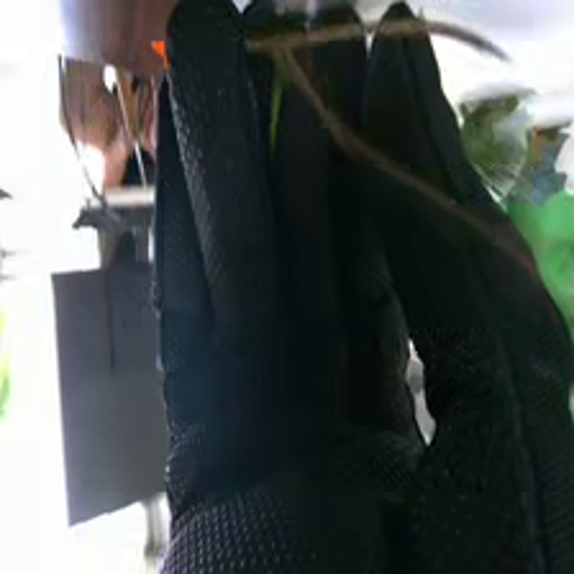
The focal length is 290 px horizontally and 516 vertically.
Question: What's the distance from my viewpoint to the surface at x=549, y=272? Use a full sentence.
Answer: The estimated depth of the surface at x=549, y=272 from the camera is 1071 mm.

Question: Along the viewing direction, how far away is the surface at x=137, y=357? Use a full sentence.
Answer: In camera coordinates, the surface at x=137, y=357 has a depth of 752 mm.

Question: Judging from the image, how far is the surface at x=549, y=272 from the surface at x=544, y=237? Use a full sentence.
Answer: The distance of the surface at x=549, y=272 from the surface at x=544, y=237 is about 78 mm.

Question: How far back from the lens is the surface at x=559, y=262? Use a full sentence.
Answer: The surface at x=559, y=262 has a depth from the camera of 1050 mm.

